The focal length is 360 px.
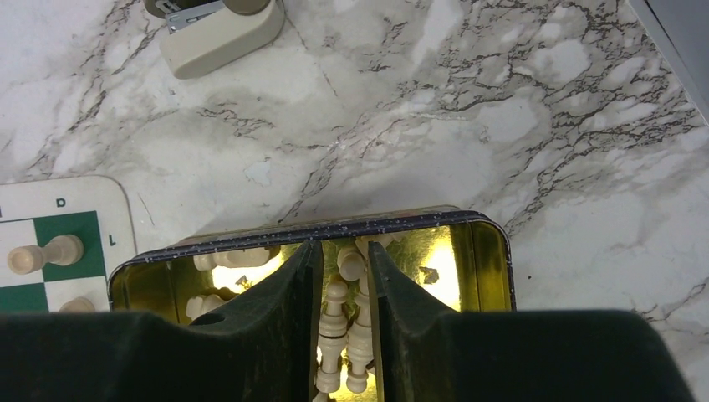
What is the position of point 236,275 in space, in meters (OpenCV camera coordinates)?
(-0.067, 0.041, 0.202)

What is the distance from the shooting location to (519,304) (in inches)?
8.08

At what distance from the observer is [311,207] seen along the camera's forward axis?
0.202 meters

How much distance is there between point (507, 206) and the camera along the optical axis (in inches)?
7.91

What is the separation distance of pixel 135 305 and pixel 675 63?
0.302 metres

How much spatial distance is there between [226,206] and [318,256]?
96 millimetres

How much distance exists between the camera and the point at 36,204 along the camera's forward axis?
8.00 inches

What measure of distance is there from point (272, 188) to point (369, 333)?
3.69 inches

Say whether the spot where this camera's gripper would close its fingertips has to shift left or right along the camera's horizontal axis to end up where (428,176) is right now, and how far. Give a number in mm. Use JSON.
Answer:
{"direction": "right", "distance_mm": 45}

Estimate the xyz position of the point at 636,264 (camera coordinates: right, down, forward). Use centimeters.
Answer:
(15.8, 3.5, 20.3)

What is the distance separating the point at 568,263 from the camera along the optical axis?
203 mm

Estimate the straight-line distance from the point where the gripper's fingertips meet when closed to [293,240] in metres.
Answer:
0.021

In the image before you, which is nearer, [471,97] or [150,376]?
[150,376]

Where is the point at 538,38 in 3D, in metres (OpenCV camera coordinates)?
(0.098, -0.088, 0.194)

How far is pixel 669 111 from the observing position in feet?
0.645

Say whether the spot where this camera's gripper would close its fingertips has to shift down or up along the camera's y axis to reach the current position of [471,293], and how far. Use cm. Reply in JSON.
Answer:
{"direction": "down", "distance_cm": 3.1}

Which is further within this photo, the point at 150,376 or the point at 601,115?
the point at 601,115

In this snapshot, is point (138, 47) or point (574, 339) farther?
point (138, 47)

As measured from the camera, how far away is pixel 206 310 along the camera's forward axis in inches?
7.32

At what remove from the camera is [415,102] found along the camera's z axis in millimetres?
197

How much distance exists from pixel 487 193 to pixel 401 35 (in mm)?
98

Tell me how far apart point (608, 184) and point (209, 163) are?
0.222 metres

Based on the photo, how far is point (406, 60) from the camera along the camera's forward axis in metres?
0.196

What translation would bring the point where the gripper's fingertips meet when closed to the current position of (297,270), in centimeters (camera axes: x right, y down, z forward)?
(-1.2, 0.1, -4.1)

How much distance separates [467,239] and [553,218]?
50 millimetres
